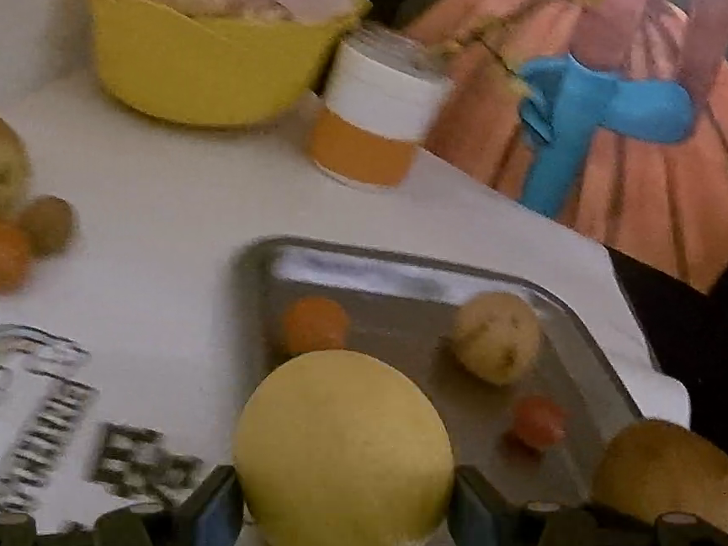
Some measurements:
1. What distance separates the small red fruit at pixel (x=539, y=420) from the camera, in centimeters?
26.7 cm.
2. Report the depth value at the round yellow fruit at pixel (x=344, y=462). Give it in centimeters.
12.5 cm.
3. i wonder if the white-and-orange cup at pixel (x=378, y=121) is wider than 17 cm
No.
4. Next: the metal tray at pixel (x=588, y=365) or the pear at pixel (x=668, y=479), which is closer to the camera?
The pear.
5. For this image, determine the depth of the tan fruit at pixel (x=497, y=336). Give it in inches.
11.3 in.
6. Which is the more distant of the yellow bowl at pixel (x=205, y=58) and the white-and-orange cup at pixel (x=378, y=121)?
The white-and-orange cup.
